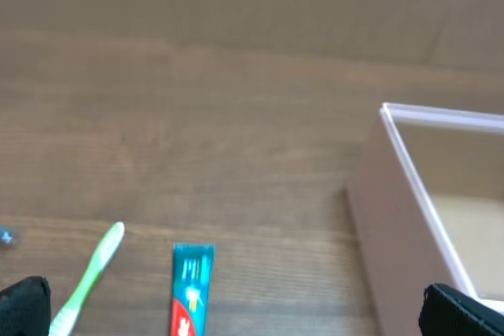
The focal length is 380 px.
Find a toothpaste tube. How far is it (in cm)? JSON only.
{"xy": [194, 256], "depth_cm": 30.8}
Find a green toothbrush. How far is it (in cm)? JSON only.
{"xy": [62, 326], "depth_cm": 25.3}
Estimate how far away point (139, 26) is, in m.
0.589
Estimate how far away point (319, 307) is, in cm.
29.1
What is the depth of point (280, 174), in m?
0.400
